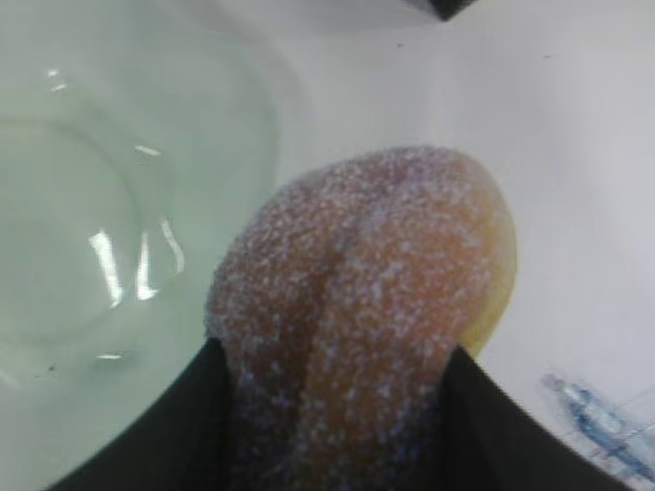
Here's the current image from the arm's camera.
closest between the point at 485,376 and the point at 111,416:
the point at 485,376
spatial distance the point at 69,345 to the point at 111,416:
0.033 m
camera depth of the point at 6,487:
0.247 m
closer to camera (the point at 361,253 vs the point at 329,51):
the point at 361,253
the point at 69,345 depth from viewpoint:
0.243 m
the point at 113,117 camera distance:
0.228 m
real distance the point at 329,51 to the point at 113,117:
0.089 m
